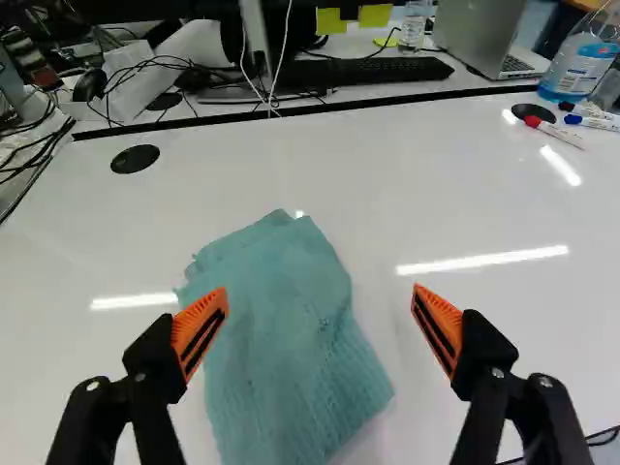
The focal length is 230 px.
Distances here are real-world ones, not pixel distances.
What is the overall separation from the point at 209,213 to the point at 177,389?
282mm

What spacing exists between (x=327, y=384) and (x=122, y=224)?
1.185 ft

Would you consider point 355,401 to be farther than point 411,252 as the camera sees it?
No

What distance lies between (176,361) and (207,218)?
0.885 ft

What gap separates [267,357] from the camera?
21.3cm

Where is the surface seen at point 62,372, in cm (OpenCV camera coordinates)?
(-25.7, 13.1, 22.0)

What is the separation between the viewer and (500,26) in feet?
1.631

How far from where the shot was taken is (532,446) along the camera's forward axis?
0.090m

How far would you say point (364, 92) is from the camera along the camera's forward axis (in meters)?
0.559

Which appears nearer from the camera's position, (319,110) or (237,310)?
(237,310)

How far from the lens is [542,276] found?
27.6 cm

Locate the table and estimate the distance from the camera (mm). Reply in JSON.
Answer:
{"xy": [465, 199], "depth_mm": 355}

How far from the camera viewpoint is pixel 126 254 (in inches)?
12.00

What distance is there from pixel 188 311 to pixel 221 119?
1.702ft

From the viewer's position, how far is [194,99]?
1.852 feet

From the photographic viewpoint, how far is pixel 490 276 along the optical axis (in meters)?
0.278

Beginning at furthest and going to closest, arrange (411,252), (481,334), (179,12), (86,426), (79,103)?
(79,103) > (179,12) > (411,252) > (481,334) > (86,426)

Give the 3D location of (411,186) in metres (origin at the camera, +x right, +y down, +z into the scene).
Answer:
(0.150, -0.090, 0.375)
